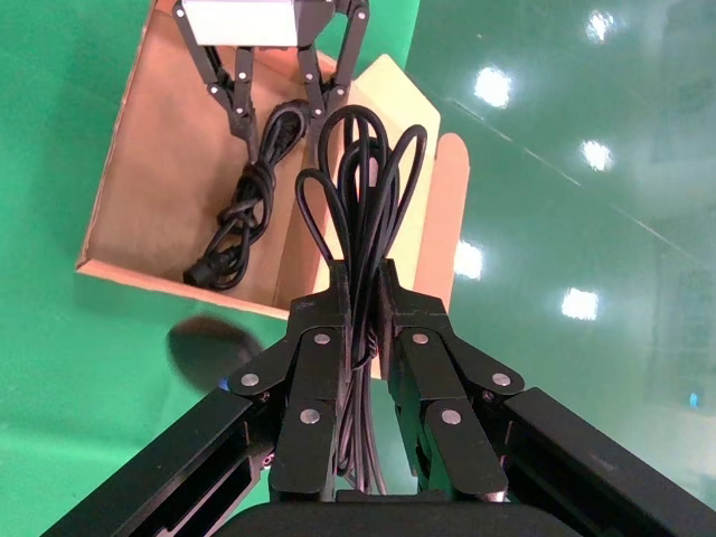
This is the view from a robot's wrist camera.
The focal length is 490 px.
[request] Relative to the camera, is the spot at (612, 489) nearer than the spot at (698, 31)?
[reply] yes
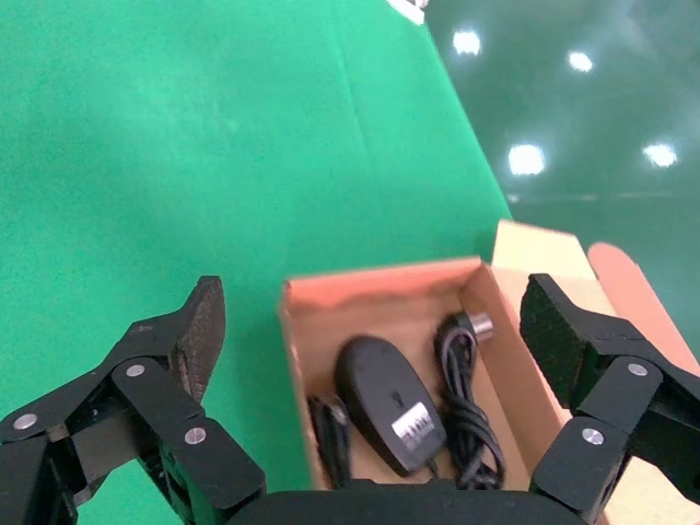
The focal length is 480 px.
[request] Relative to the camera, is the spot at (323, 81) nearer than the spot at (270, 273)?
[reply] no
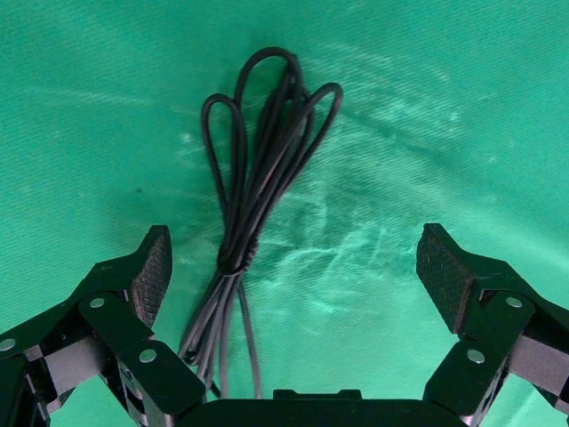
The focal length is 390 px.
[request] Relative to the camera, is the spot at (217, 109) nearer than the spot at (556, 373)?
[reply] no
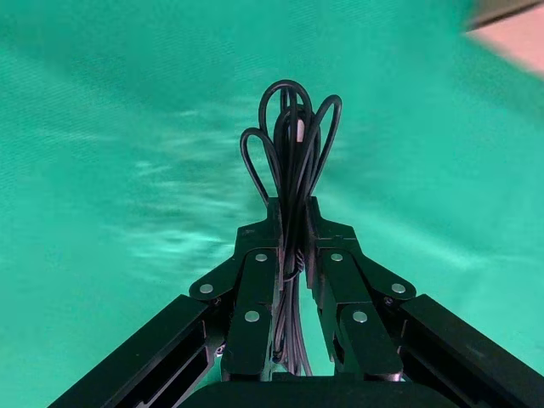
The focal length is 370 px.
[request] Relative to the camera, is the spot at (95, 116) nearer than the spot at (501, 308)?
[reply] yes
